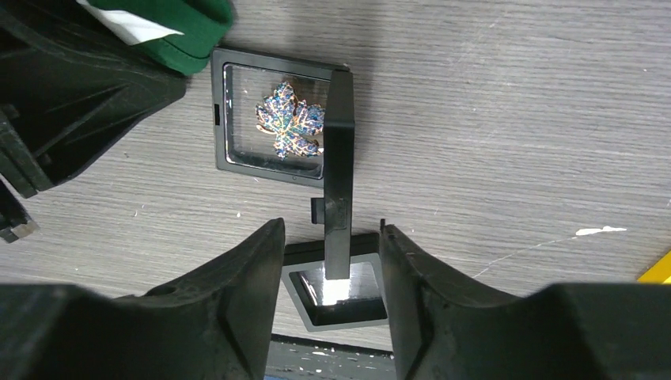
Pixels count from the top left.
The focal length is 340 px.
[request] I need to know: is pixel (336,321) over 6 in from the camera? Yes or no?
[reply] Yes.
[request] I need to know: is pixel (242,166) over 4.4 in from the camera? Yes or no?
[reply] Yes.
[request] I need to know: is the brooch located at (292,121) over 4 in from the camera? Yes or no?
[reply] Yes.
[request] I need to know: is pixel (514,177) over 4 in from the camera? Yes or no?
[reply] Yes.
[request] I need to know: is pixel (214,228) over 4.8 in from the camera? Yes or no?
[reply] Yes.
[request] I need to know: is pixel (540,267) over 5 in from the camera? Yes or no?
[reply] Yes.
